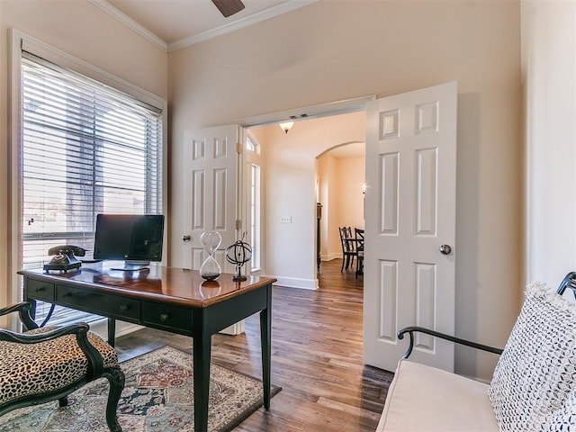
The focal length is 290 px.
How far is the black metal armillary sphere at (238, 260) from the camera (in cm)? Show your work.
Opposite edges: (234, 242), (246, 279)
Actual span ≈ 24.9 cm
Span in the image = √((246 − 234)² + (279 − 242)²) = 39 px
Depth = focal length × actual span ÷ span in the image = 290 × 24.9 ÷ 39 = 185.2 cm
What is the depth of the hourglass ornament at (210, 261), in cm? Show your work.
Opposite edges: (211, 230), (210, 281)
Actual span ≈ 30.3 cm
Span in the image = √((211 − 210)² + (281 − 230)²) = 51 px
Depth = focal length × actual span ÷ span in the image = 290 × 30.3 ÷ 51 = 172.3 cm
